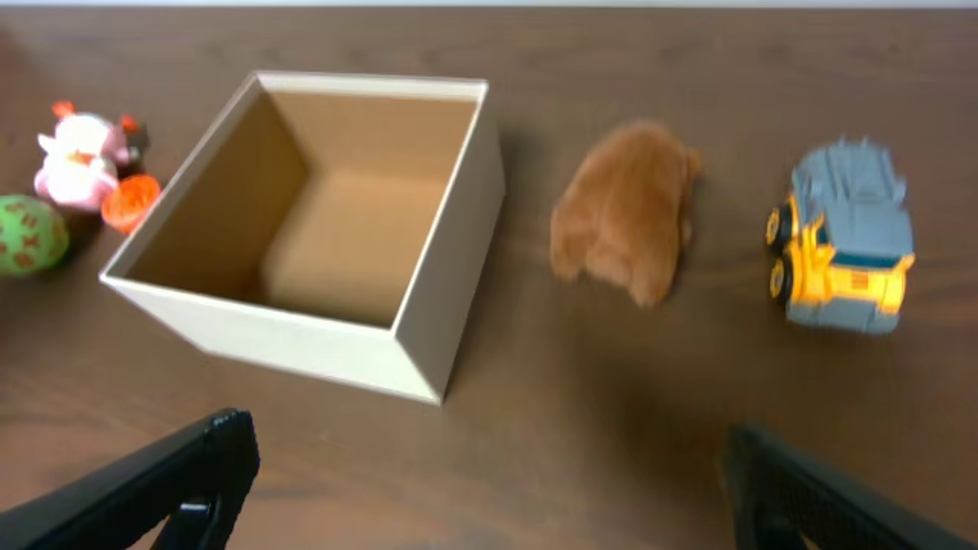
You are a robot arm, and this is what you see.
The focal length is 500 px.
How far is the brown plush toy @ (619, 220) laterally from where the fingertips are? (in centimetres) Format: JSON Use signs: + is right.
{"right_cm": 7.8}
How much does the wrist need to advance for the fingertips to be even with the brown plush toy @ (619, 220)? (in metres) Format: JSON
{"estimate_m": 0.206}
